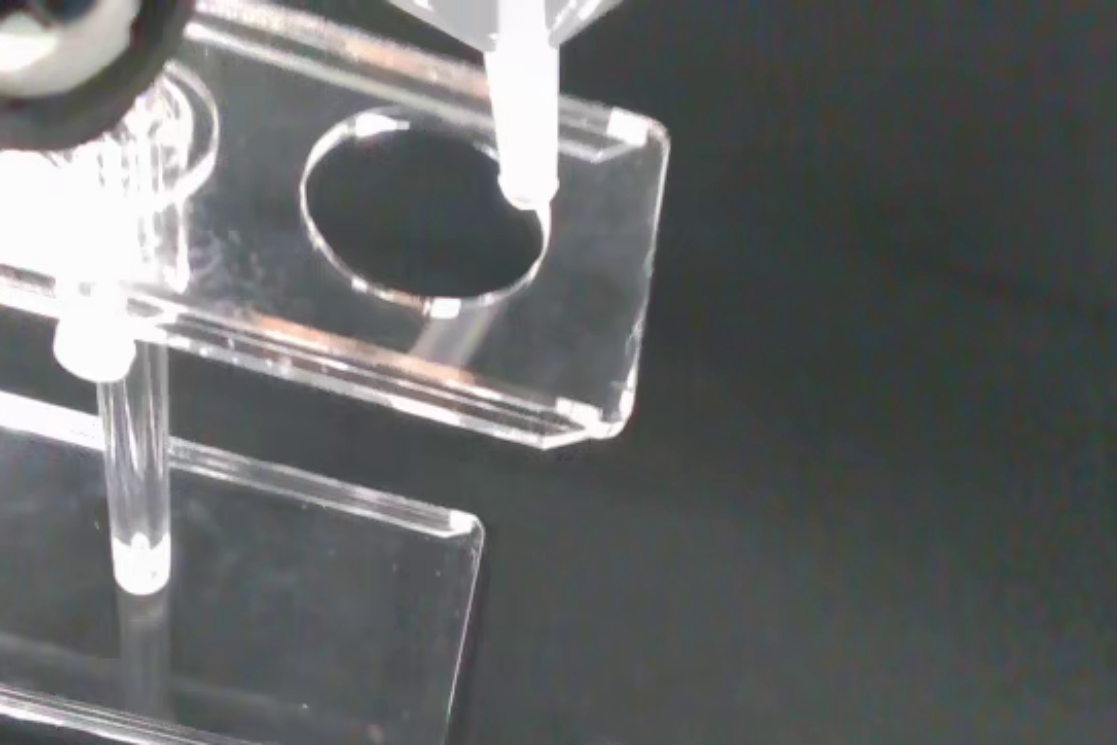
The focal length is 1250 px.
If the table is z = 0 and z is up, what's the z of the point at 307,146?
Around 18.6 cm.
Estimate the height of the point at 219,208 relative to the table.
Around 18.6 cm.
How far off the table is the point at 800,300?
Around 0.0 cm.
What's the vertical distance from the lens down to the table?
Around 35.7 cm.
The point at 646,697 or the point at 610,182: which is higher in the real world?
The point at 610,182.
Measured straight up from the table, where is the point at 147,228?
Around 18.5 cm.
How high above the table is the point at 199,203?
Around 18.6 cm.
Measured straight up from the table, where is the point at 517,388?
Around 18.6 cm.
